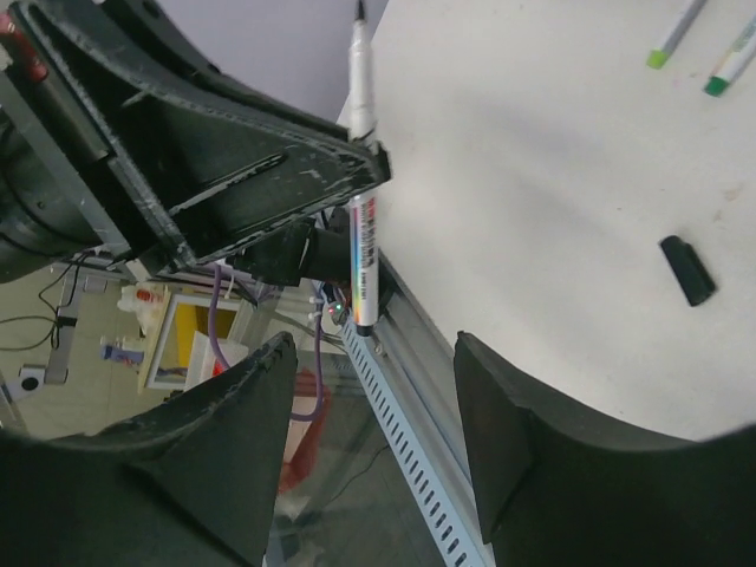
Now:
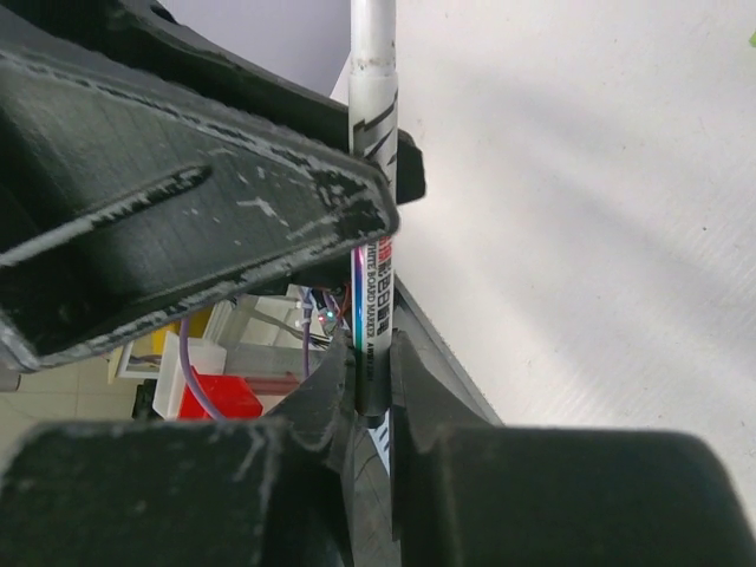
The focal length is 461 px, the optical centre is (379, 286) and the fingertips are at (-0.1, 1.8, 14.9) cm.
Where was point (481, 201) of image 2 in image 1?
[461, 196]
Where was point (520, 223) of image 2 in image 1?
[490, 213]
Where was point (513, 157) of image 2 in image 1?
[486, 160]
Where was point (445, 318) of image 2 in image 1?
[431, 298]
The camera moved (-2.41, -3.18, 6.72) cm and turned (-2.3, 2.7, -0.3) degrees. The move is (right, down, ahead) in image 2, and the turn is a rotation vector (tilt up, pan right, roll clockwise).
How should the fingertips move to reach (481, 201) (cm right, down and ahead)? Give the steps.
Same point in image 1: (461, 196)
Lens distortion: small
Corrected for the turn = (461, 196) rotated by (2.3, -2.7, 0.3) degrees = (440, 178)
Parallax in x = 440 − 481 = -41 px
Pixels from centre = 440 − 379 = 61 px
Depth = (focal length × move right − pixels from centre × move ahead) ÷ parallax = (461 × (-2.41) − 61 × 6.72) ÷ (-41) = (-1111.01 − 409.92) ÷ (-41) = -1520.93 ÷ (-41) = 37.1 cm
Right of the camera = (x − centre x) × depth ÷ focal length = (481 − 379) × 37.1 ÷ 461 = 8.2 cm
Down from the camera = (y − centre y) × depth ÷ focal length = (201 − 286) × 37.1 ÷ 461 = -6.8 cm
From the fingertips = (right, down, depth) − fingertips = (8.2, -6.8, 37.1) − (-0.1, 1.8, 14.9) = (8.3, -8.6, 22.2) cm
If I closed now, would that point be between the fingertips? no
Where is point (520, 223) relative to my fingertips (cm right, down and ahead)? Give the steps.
Same point in image 1: (490, 213)
Lens distortion: small
Corrected for the turn = (490, 213) rotated by (2.3, -2.7, 0.3) degrees = (468, 195)
Parallax in x = 468 − 520 = -52 px
Pixels from centre = 468 − 379 = 89 px
Depth = (focal length × move right − pixels from centre × move ahead) ÷ parallax = (461 × (-2.41) − 89 × 6.72) ÷ (-52) = (-1111.01 − 598.08) ÷ (-52) = -1709.09 ÷ (-52) = 32.9 cm
Right of the camera = (x − centre x) × depth ÷ focal length = (520 − 379) × 32.9 ÷ 461 = 10.1 cm
Down from the camera = (y − centre y) × depth ÷ focal length = (223 − 286) × 32.9 ÷ 461 = -4.5 cm
From the fingertips = (right, down, depth) − fingertips = (10.1, -4.5, 32.9) − (-0.1, 1.8, 14.9) = (10.2, -6.3, 18.0) cm
If I closed now, would that point be between the fingertips? no
